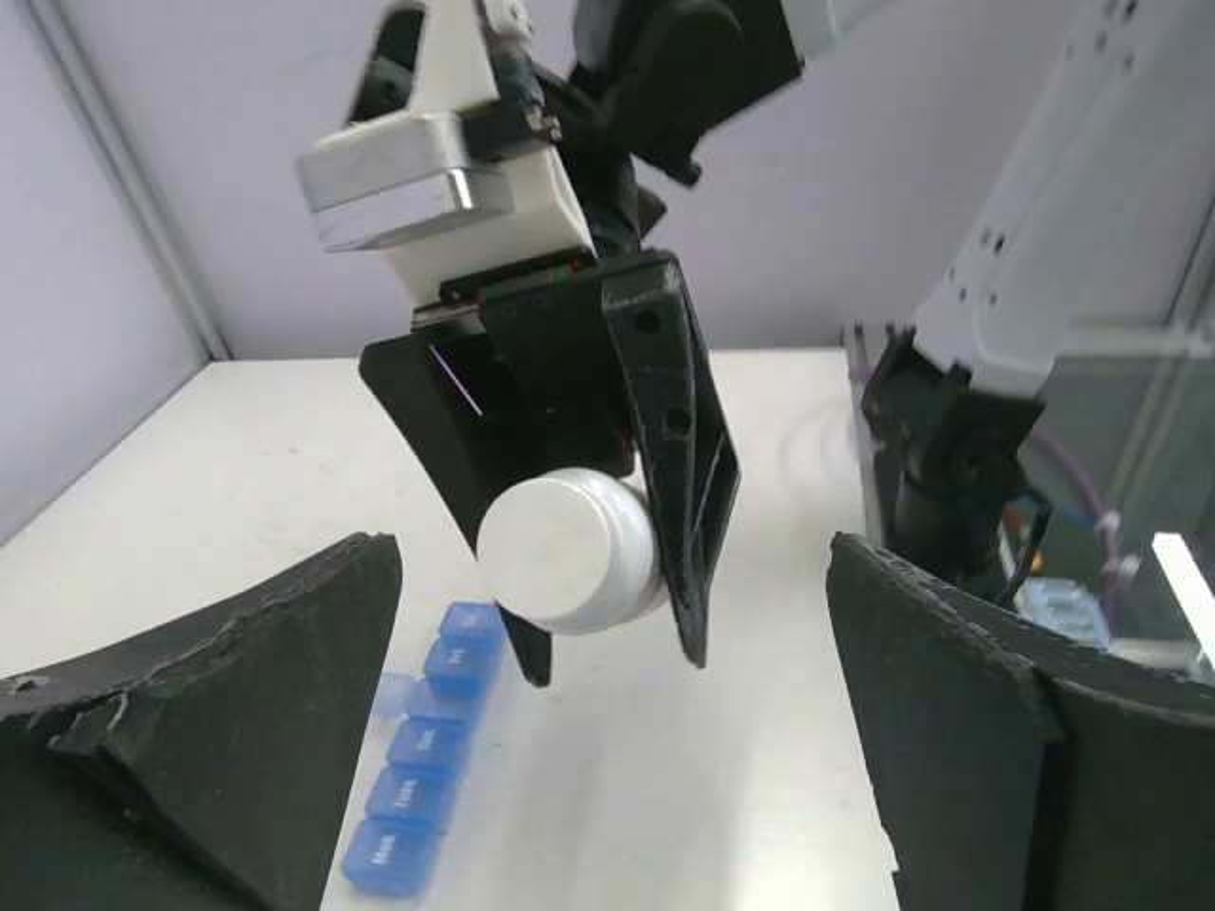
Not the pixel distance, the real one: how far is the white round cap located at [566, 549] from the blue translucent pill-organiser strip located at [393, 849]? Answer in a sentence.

The direct distance between the white round cap located at [566, 549] and the blue translucent pill-organiser strip located at [393, 849] works out to 24.4 cm.

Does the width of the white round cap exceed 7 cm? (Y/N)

N

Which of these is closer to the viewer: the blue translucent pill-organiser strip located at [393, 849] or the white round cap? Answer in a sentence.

Measured from the camera, the closer of the blue translucent pill-organiser strip located at [393, 849] and the white round cap is the white round cap.

